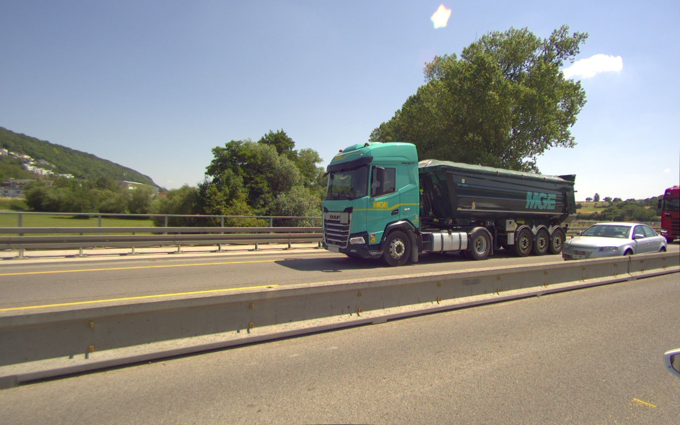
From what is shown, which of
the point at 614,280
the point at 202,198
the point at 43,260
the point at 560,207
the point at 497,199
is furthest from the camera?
the point at 202,198

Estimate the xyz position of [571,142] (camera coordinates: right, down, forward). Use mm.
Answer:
(28536, -8753, 43513)

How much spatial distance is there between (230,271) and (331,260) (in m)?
3.34

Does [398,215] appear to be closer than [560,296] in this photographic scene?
No

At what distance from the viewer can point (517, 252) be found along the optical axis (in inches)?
555

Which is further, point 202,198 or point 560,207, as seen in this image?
point 202,198

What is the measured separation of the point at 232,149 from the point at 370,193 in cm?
4515

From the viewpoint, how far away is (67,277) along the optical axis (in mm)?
7314

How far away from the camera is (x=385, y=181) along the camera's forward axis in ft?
35.4

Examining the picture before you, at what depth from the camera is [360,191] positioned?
10.2 metres

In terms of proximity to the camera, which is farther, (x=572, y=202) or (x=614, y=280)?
(x=572, y=202)

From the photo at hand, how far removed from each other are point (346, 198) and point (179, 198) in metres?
45.9

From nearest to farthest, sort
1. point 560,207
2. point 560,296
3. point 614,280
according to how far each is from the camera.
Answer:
point 560,296
point 614,280
point 560,207

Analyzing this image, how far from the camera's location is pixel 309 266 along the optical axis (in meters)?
9.62

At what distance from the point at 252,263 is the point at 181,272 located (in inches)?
79.9

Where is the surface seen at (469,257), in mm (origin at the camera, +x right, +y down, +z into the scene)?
(4453, 1435, 12203)

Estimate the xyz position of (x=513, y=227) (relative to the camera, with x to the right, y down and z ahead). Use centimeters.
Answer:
(678, 49, 1383)

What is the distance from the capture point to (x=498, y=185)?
12.9 m

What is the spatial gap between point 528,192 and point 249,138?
156 ft

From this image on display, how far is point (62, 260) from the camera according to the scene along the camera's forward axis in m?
9.53

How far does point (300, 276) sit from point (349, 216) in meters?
2.88

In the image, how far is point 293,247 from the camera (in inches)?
530

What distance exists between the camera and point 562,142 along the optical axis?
44.7m
